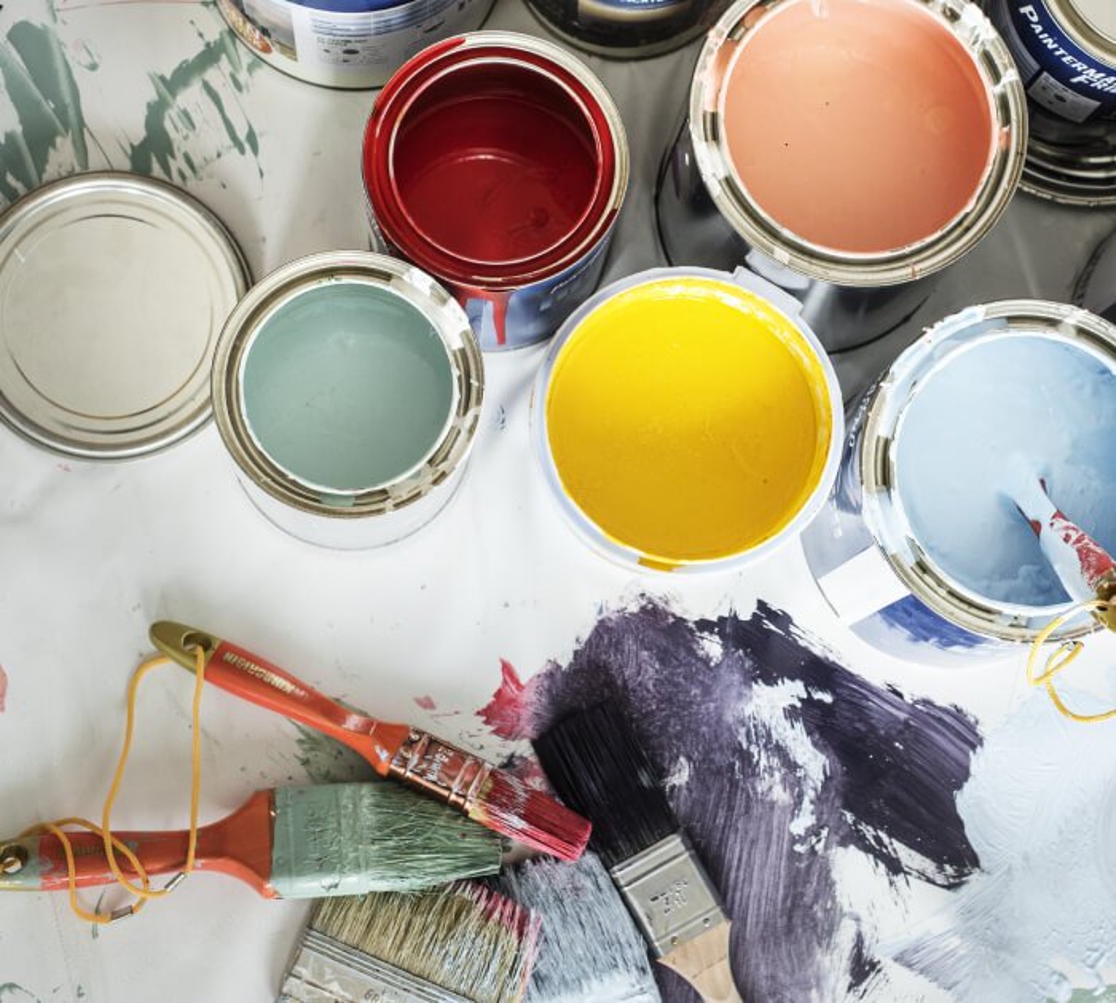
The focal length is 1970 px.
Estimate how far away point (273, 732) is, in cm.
90.6
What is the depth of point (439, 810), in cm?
87.4
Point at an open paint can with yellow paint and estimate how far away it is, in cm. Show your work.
Location: (687, 421)
Opposite edges: (534, 440), (840, 399)
Apparent span = √((840 − 534)² + (440 − 399)²) = 309 px
True span ≈ 13.8 cm
Distance = focal length × true span ÷ apparent span = 1970 × 13.8 ÷ 309 = 88.0 cm
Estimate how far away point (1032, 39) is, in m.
0.87
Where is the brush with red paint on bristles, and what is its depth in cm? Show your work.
Location: (389, 745)
Opposite edges: (153, 627), (584, 844)
Apparent span = √((584 − 153)² + (844 − 627)²) = 483 px
True span ≈ 21.3 cm
Distance = focal length × true span ÷ apparent span = 1970 × 21.3 ÷ 483 = 86.9 cm
